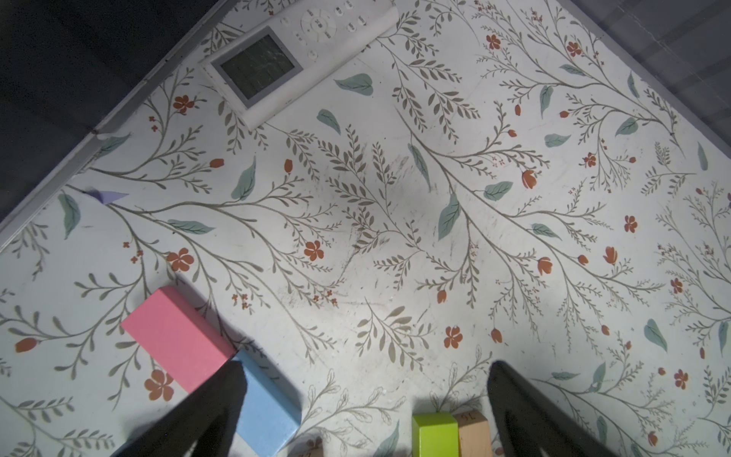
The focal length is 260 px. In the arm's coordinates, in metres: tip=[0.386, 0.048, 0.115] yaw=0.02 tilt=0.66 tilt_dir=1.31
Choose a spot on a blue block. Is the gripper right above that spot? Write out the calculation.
Blue block: pixel (269, 412)
Where the gripper would land: (338, 322)
Error right in the image ≈ -0.045 m
Error up in the image ≈ -0.047 m
Image right, in the arm's axes = (cos(yaw), sin(yaw)) = (cos(0.02), sin(0.02)) = (1.000, 0.020)
Image up, in the arm's axes = (-sin(yaw), cos(yaw)) = (-0.020, 1.000)
Move = error right × image right + error up × image up = -0.045 × (1.000, 0.020) + (-0.047) × (-0.020, 1.000) = (-0.044, -0.048) m
Goal = tip + move = (0.386, 0.048) + (-0.044, -0.048) = (0.342, 0.000) m
Distance to move = √((-0.044)² + (-0.048)²) = 0.065 m
Lined up (within 0.02 m)? 0.065 ≥ 0.02, so no
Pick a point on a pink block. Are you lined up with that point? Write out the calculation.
Pink block: pixel (178, 340)
Where the gripper would land: (338, 322)
Error right in the image ≈ -0.100 m
Error up in the image ≈ -0.003 m
Image right, in the arm's axes = (cos(yaw), sin(yaw)) = (cos(0.02), sin(0.02)) = (1.000, 0.020)
Image up, in the arm's axes = (-sin(yaw), cos(yaw)) = (-0.020, 1.000)
Move = error right × image right + error up × image up = -0.100 × (1.000, 0.020) + (-0.003) × (-0.020, 1.000) = (-0.100, -0.005) m
Goal = tip + move = (0.386, 0.048) + (-0.100, -0.005) = (0.286, 0.043) m
Distance to move = √((-0.100)² + (-0.005)²) = 0.100 m
Lined up (within 0.02 m)? 0.100 ≥ 0.02, so no
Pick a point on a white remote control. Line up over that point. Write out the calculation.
White remote control: pixel (285, 51)
Where the gripper would land: (338, 322)
Error right in the image ≈ -0.043 m
Error up in the image ≈ 0.185 m
Image right, in the arm's axes = (cos(yaw), sin(yaw)) = (cos(0.02), sin(0.02)) = (1.000, 0.020)
Image up, in the arm's axes = (-sin(yaw), cos(yaw)) = (-0.020, 1.000)
Move = error right × image right + error up × image up = -0.043 × (1.000, 0.020) + 0.185 × (-0.020, 1.000) = (-0.047, 0.184) m
Goal = tip + move = (0.386, 0.048) + (-0.047, 0.184) = (0.339, 0.232) m
Distance to move = √((-0.047)² + 0.184²) = 0.190 m
Lined up to begin with (within 0.02 m)? 0.190 ≥ 0.02, so no
